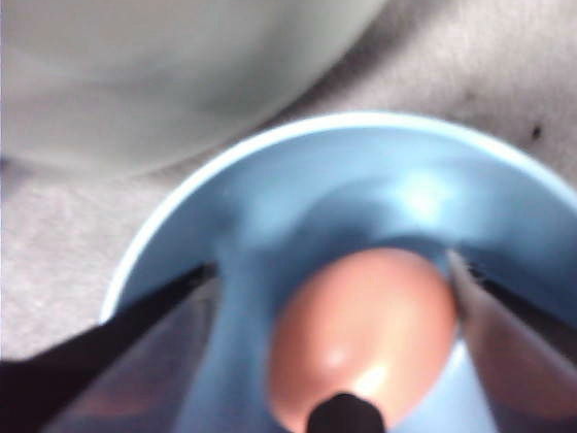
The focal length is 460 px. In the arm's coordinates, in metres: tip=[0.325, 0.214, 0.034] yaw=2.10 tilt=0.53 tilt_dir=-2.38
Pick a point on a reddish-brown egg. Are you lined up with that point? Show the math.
Reddish-brown egg: at (361, 335)
Spot straight below the gripper: (337, 274)
Error right in the picture ≈ 0.008 m
Error up in the picture ≈ -0.014 m
Picture right, in the arm's axes = (cos(yaw), sin(yaw)) = (cos(2.10), sin(2.10)) = (-0.505, 0.863)
Picture up, in the arm's axes = (-sin(yaw), cos(yaw)) = (-0.863, -0.505)
Move = error right * picture right + error up * picture up = 0.008 * (-0.505, 0.863) + (-0.014) * (-0.863, -0.505) = (0.008, 0.014) m
Target = tip + move = (0.325, 0.214) + (0.008, 0.014) = (0.333, 0.228) m
Length of the move = sqrt(0.008^2 + 0.014^2) = 0.016 m
Lined up (within 0.02 m)? 0.016 < 0.02, so yes
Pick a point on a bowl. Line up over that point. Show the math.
Bowl: at (341, 143)
Spot straight below the gripper: (337, 274)
Error right in the picture ≈ 0.005 m
Error up in the picture ≈ 0.031 m
Picture right, in the arm's axes = (cos(yaw), sin(yaw)) = (cos(2.10), sin(2.10)) = (-0.505, 0.863)
Picture up, in the arm's axes = (-sin(yaw), cos(yaw)) = (-0.863, -0.505)
Move = error right * picture right + error up * picture up = 0.005 * (-0.505, 0.863) + 0.031 * (-0.863, -0.505) = (-0.029, -0.011) m
Target = tip + move = (0.325, 0.214) + (-0.029, -0.011) = (0.296, 0.203) m
Length of the move = sqrt((-0.029)^2 + (-0.011)^2) = 0.031 m
Already lined up (within 0.02 m)? 0.031 >= 0.02, so no
